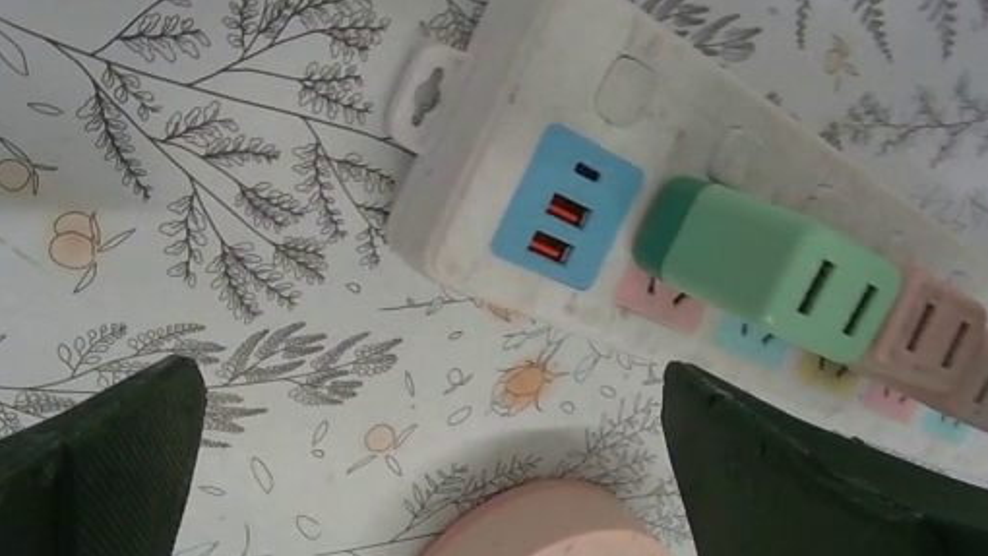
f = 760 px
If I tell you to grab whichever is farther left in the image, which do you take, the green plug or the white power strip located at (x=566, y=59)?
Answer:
the white power strip
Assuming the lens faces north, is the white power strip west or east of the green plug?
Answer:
west
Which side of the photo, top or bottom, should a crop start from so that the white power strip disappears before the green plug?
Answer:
top
